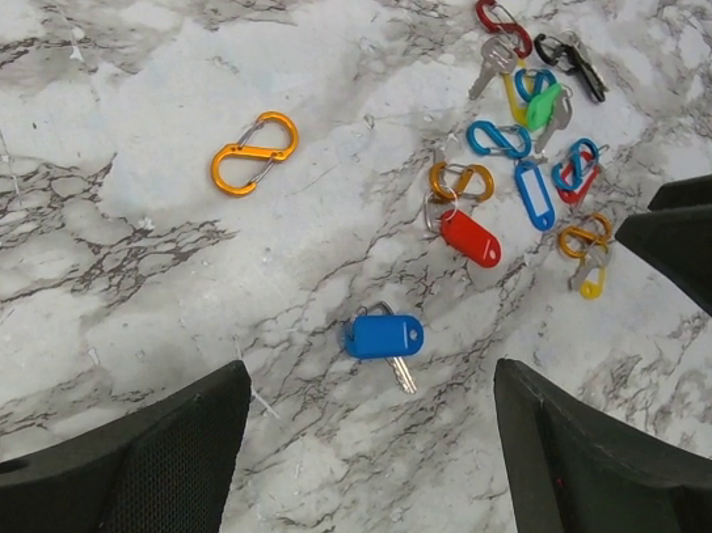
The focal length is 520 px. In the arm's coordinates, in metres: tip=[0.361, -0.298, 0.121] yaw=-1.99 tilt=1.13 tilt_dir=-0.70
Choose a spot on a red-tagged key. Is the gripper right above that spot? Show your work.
Red-tagged key: at (463, 232)
Going straight down, the gripper lands at: (264, 383)
Gap right in the picture ≈ 0.114 m
Gap up in the picture ≈ 0.089 m
Picture right, in the arm's axes = (cos(yaw), sin(yaw)) = (cos(-1.99), sin(-1.99)) = (-0.407, -0.913)
Picture up, in the arm's axes = (-sin(yaw), cos(yaw)) = (0.913, -0.407)
Move = gap right × picture right + gap up × picture up = 0.114 × (-0.407, -0.913) + 0.089 × (0.913, -0.407) = (0.035, -0.140) m
Goal = tip + move = (0.361, -0.298) + (0.035, -0.140) = (0.396, -0.438) m
Length of the move = √(0.035² + (-0.140)²) = 0.144 m
Lined up (within 0.02 m)? 0.144 ≥ 0.02, so no
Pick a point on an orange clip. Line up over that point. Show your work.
Orange clip: at (239, 149)
Going straight down, the gripper lands at: (264, 383)
Gap right in the picture ≈ -0.019 m
Gap up in the picture ≈ 0.107 m
Picture right, in the arm's axes = (cos(yaw), sin(yaw)) = (cos(-1.99), sin(-1.99)) = (-0.407, -0.913)
Picture up, in the arm's axes = (-sin(yaw), cos(yaw)) = (0.913, -0.407)
Move = gap right × picture right + gap up × picture up = -0.019 × (-0.407, -0.913) + 0.107 × (0.913, -0.407) = (0.105, -0.026) m
Goal = tip + move = (0.361, -0.298) + (0.105, -0.026) = (0.466, -0.324) m
Length of the move = √(0.105² + (-0.026)²) = 0.108 m
Lined up already (within 0.02 m)? 0.108 ≥ 0.02, so no
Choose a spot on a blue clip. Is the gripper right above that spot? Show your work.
Blue clip: at (544, 221)
Going straight down, the gripper lands at: (264, 383)
Gap right in the picture ≈ 0.187 m
Gap up in the picture ≈ 0.109 m
Picture right, in the arm's axes = (cos(yaw), sin(yaw)) = (cos(-1.99), sin(-1.99)) = (-0.407, -0.913)
Picture up, in the arm's axes = (-sin(yaw), cos(yaw)) = (0.913, -0.407)
Move = gap right × picture right + gap up × picture up = 0.187 × (-0.407, -0.913) + 0.109 × (0.913, -0.407) = (0.023, -0.215) m
Goal = tip + move = (0.361, -0.298) + (0.023, -0.215) = (0.384, -0.513) m
Length of the move = √(0.023² + (-0.215)²) = 0.216 m
Lined up (within 0.02 m)? 0.216 ≥ 0.02, so no
